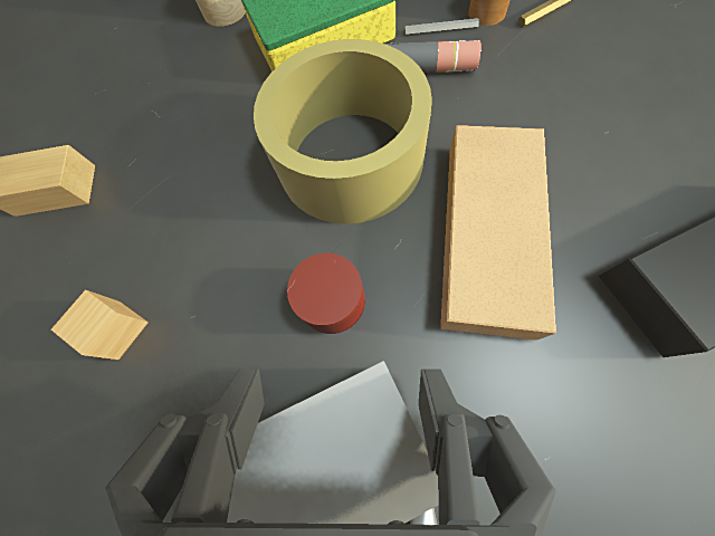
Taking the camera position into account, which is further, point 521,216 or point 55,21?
point 55,21

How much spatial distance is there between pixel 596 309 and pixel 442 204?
0.100 metres

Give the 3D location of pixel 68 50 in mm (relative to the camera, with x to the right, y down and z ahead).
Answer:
(-247, -186, 293)

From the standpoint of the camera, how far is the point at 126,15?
0.303m

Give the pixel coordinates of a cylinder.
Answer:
(326, 293)

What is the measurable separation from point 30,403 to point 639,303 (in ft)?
1.073

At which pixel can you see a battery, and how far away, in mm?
(442, 55), 233 mm

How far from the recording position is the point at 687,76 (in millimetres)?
229

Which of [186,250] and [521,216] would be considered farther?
[186,250]

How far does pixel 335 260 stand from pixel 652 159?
205 mm

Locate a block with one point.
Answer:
(337,460)

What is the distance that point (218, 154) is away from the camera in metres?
0.240

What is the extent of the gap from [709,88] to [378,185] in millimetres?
236

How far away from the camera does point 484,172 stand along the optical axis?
19.0 cm

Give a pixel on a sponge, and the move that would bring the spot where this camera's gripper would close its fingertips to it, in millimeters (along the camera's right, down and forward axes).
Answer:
(316, 24), offset (-20, -213, 87)

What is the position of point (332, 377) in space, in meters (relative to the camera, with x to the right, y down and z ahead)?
(-0.013, 0.058, 0.182)

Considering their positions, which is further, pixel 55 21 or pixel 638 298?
pixel 55 21

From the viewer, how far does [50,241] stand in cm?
22.7

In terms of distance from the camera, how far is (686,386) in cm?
16.6

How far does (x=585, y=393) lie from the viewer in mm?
169

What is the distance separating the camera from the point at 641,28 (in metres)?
0.247

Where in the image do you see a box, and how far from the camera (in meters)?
(498, 235), 0.177 meters
